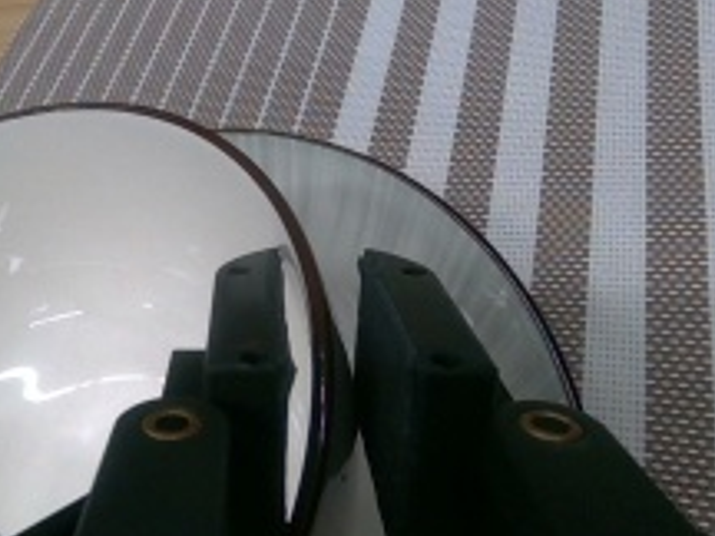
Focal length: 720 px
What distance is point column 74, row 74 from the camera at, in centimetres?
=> 25 centimetres, roughly.
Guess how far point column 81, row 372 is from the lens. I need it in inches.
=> Close to 7 inches.
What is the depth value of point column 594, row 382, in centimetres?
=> Its depth is about 15 centimetres.
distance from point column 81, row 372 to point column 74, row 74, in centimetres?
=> Close to 13 centimetres.
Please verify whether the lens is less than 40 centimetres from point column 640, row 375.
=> yes
